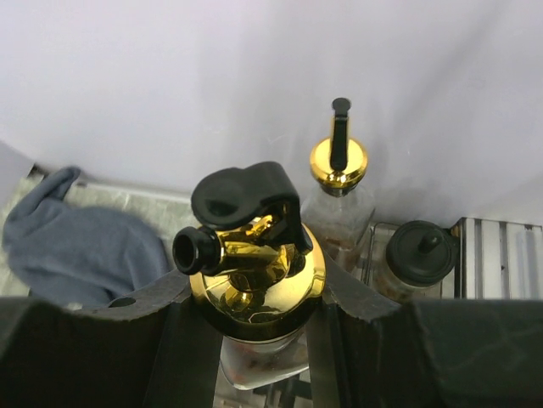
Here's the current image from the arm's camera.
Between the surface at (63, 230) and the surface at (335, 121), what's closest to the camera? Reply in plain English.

The surface at (335, 121) is the nearer one.

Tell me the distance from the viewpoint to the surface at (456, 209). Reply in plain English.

That's 42.4 cm.

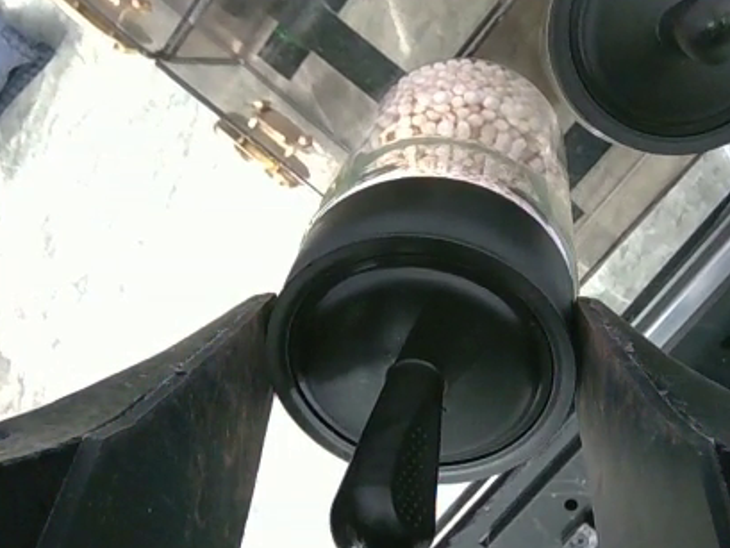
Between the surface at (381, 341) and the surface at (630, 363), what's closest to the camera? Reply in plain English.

The surface at (630, 363) is the nearer one.

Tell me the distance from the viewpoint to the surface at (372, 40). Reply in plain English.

That's 28.0 cm.

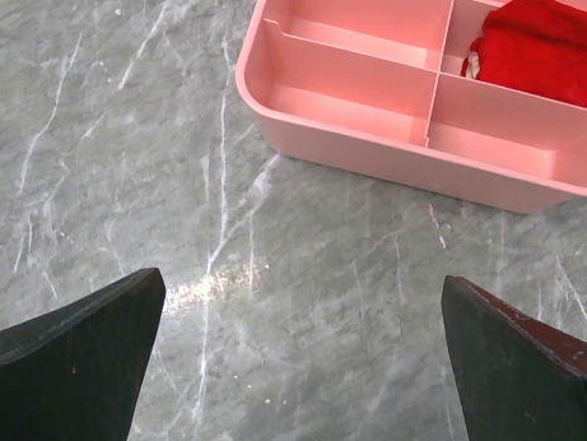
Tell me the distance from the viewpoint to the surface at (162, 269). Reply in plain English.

That's 34.8 cm.

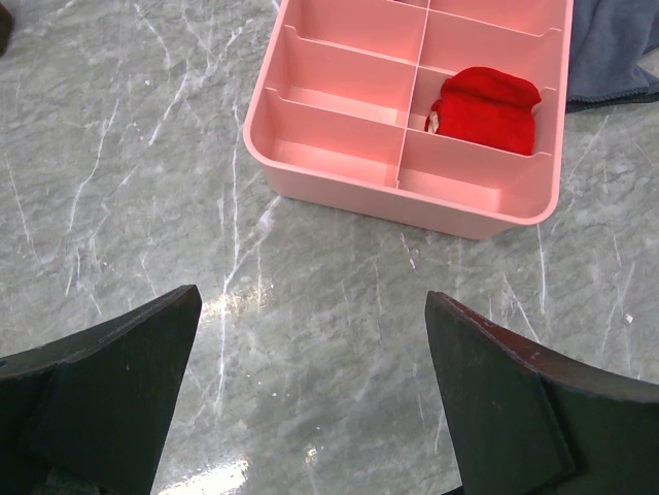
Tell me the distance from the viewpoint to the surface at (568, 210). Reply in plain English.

That's 38.5 cm.

